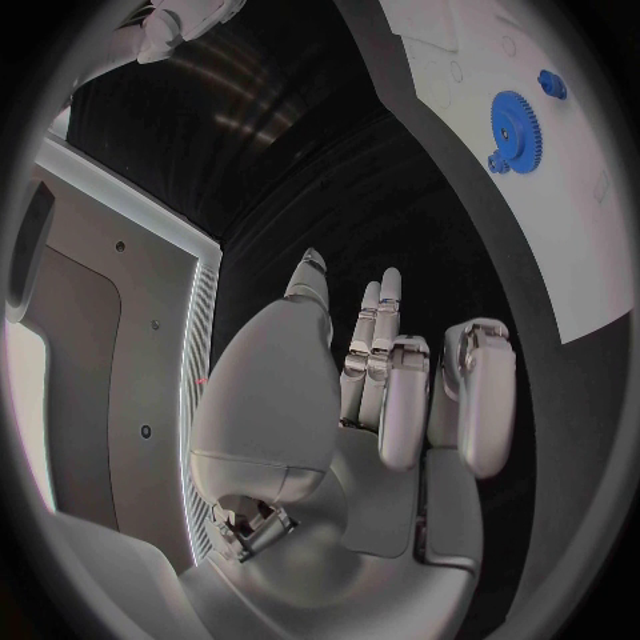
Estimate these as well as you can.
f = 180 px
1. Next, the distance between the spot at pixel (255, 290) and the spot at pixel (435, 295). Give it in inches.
35.6 inches
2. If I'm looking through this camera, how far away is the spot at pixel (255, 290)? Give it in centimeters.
100.3 centimeters
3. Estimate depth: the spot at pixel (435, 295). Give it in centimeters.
47.3 centimeters
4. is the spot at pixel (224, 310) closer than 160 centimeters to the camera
yes
